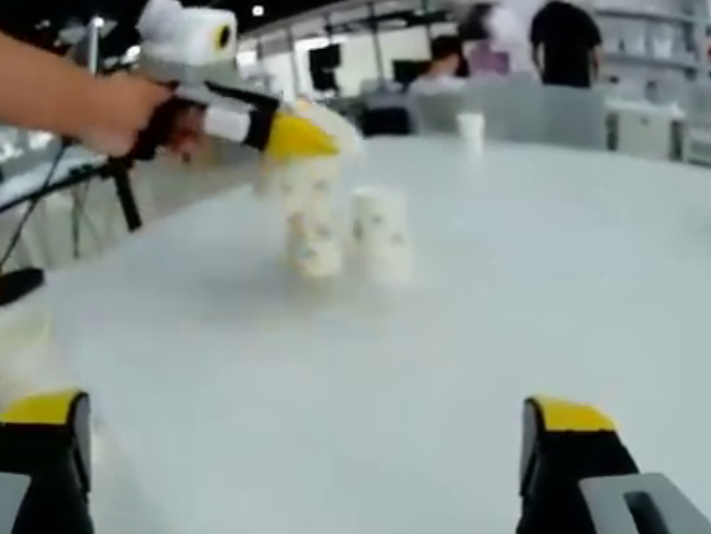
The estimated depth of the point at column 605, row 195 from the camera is 54 centimetres.
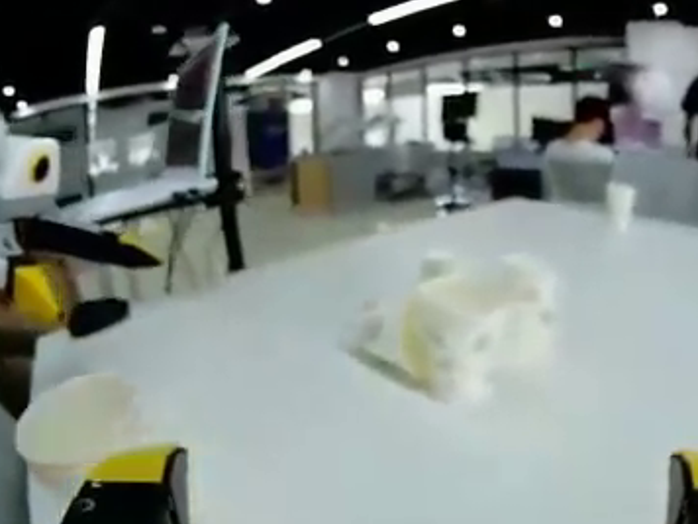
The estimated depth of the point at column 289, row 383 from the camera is 34 centimetres.
